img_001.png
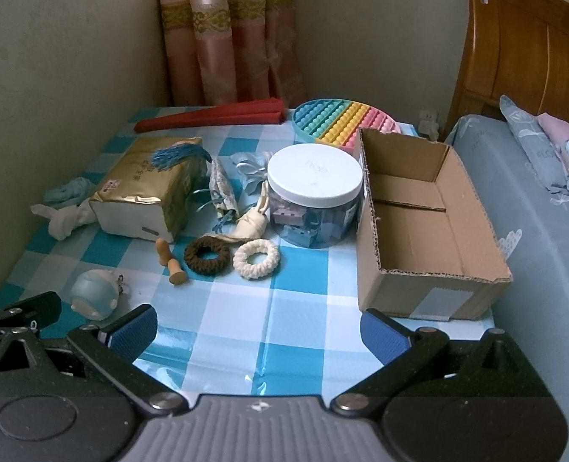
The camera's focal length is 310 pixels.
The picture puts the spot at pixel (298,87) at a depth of 112.0 centimetres.
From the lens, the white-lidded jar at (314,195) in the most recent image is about 29.0 centimetres away.
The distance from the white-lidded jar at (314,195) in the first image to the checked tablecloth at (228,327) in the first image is 14.2 centimetres.
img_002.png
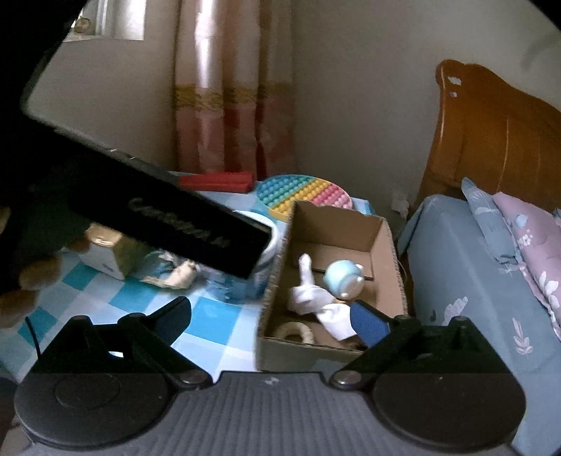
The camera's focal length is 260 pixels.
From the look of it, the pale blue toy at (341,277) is 28.9 centimetres from the camera.
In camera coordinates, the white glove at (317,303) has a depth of 26.5 centimetres.
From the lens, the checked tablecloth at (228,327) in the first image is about 26.7 centimetres away.
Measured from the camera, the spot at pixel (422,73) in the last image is 82.9 centimetres away.
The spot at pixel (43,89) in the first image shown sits 30.7 centimetres from the camera.
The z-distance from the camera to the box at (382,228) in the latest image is 35.1 centimetres.
